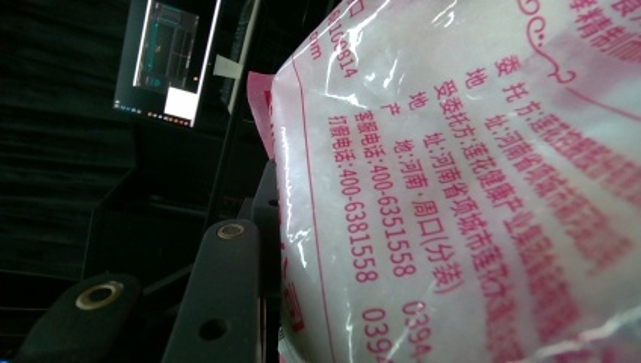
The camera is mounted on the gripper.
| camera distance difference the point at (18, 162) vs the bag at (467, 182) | 2.08 m. |
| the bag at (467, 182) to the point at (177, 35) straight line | 2.06 m. |
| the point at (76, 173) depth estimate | 2.24 m. |
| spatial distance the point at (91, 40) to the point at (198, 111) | 0.93 m. |
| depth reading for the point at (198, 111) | 1.89 m. |
